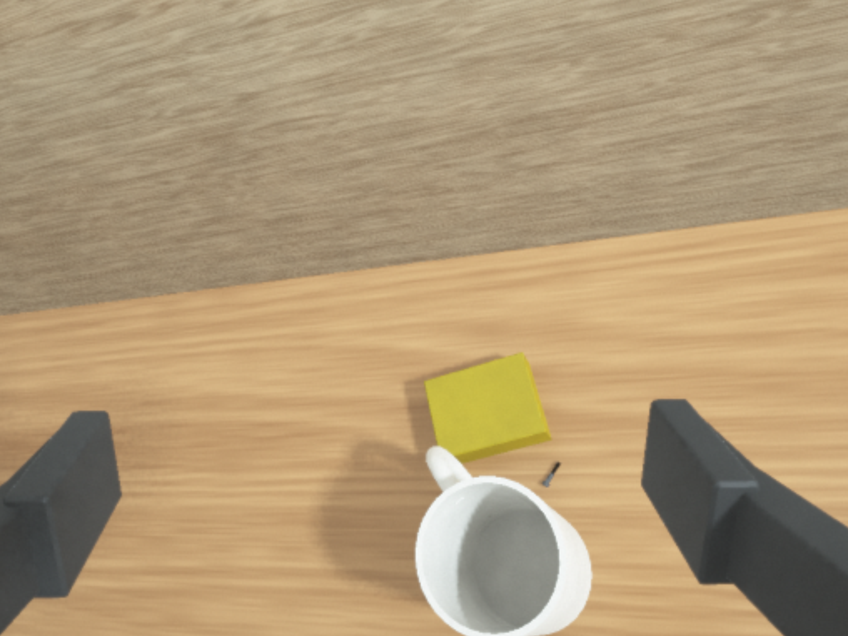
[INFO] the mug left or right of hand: right
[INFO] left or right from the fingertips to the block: right
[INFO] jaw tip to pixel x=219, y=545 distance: 44.3 cm
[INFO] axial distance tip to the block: 29.6 cm
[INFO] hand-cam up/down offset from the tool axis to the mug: 24.3 cm down
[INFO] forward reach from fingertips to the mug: 25.2 cm
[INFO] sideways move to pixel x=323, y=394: 3.9 cm left
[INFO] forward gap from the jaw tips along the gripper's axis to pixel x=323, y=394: 36.9 cm
